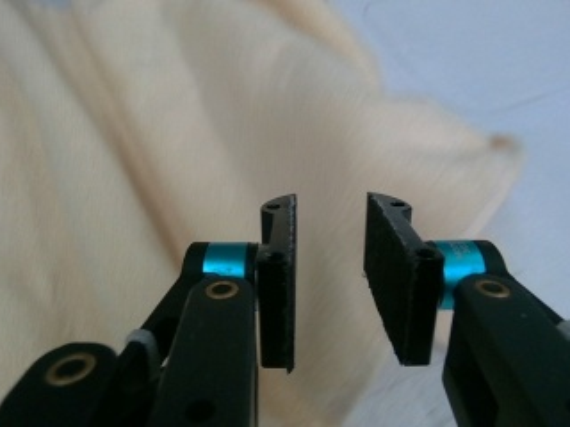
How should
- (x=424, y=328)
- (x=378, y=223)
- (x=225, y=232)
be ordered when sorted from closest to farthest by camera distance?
(x=424, y=328) → (x=378, y=223) → (x=225, y=232)

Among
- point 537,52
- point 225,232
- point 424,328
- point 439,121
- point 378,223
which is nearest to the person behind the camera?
point 424,328

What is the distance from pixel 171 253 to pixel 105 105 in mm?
116

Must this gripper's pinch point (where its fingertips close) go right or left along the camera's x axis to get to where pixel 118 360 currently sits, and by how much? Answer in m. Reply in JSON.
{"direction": "left", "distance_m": 0.035}

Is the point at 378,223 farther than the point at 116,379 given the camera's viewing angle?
Yes

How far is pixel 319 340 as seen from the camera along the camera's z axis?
16.2cm

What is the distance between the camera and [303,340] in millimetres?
160

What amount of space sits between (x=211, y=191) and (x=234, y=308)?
0.146 meters

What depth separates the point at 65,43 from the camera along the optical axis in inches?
10.53

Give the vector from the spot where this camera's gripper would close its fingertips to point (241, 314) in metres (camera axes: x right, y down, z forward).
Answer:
(-0.018, 0.010, -0.049)

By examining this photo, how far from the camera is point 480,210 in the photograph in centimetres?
19.3

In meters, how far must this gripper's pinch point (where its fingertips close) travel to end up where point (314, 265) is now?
0.069

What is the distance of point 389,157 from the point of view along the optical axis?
20.9cm

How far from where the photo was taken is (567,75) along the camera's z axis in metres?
0.244

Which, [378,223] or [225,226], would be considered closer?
[378,223]

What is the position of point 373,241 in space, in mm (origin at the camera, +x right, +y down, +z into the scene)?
(25, 8, 109)

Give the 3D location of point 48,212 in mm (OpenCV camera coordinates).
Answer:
(-122, 0, 202)

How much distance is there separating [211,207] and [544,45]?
9.85 inches

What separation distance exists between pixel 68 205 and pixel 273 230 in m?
0.156

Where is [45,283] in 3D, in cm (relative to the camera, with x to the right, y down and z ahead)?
(-11.2, 3.3, 18.2)

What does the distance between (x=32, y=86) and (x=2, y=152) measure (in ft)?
0.168

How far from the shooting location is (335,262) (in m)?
0.180

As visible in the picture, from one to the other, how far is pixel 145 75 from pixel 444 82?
0.627ft

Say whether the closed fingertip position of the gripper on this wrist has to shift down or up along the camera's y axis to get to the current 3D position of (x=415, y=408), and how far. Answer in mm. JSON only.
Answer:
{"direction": "down", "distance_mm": 69}

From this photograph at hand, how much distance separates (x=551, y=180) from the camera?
0.662 feet

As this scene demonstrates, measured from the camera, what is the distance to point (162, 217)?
0.198 metres
